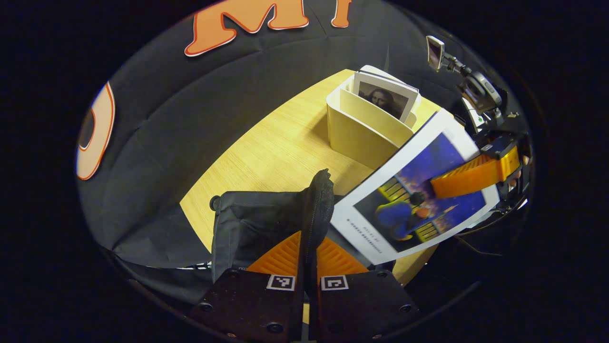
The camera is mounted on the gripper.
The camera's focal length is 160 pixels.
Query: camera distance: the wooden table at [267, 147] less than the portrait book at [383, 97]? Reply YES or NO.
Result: NO
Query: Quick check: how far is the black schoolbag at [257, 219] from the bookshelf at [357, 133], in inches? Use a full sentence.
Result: Measured point to point, the black schoolbag at [257, 219] and the bookshelf at [357, 133] are 12.2 in apart.
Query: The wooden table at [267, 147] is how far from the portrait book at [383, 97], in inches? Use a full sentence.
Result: Going straight from the portrait book at [383, 97] to the wooden table at [267, 147] covers 15.7 in.
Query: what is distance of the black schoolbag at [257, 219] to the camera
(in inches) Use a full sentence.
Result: From where the picture was taken, the black schoolbag at [257, 219] is about 12.4 in away.
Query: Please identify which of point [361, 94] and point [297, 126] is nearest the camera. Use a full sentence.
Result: Between point [361, 94] and point [297, 126], the one that comes first in depth is point [361, 94].
